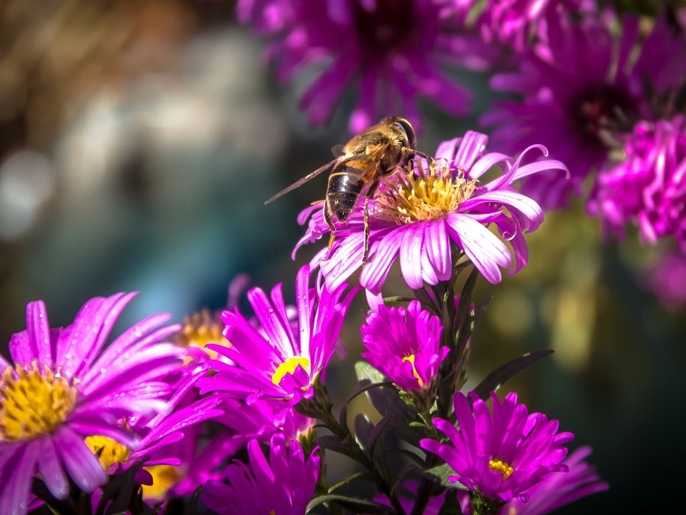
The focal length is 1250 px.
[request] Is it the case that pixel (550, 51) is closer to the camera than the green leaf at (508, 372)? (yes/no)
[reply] No.
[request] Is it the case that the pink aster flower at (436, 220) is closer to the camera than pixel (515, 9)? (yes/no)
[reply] Yes.
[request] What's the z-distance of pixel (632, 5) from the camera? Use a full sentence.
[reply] From where the picture was taken, pixel (632, 5) is about 17.3 cm away.
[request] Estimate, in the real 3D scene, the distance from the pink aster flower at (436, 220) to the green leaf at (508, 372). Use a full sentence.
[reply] The distance from the pink aster flower at (436, 220) to the green leaf at (508, 372) is 1.8 cm.
